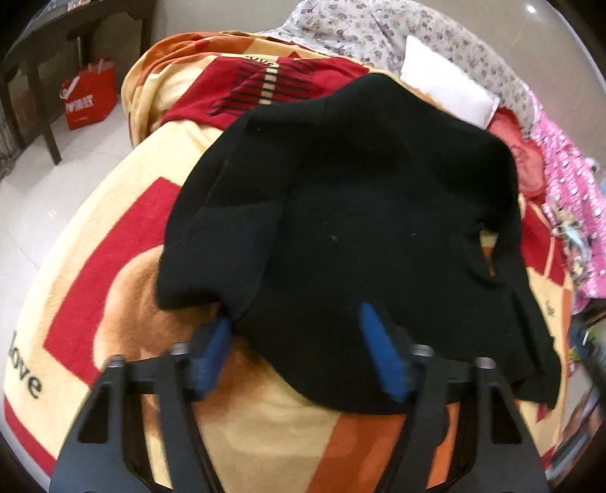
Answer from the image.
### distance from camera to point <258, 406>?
It's roughly 3.9in from the lens.

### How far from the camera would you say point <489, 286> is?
The camera is 6.4in from point <489, 286>.

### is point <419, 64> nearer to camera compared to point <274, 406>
no

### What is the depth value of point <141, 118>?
The camera is 10.3in from point <141, 118>.

